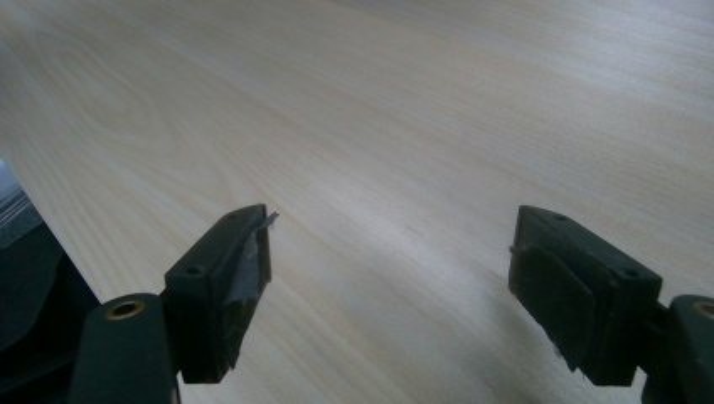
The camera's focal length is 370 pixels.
From this vantage point, how far off is the spot at pixel (85,157)? No need to be exact. -> 20 centimetres
How far back from the lens is the spot at pixel (590,100)? No need to be exact. -> 15 centimetres
how far away is the spot at pixel (549,140) from the camera in this shot
No need to be exact. -> 14 centimetres
Does the camera see the spot at pixel (603,350) from a shorter distance than the spot at pixel (425,324)? -> Yes
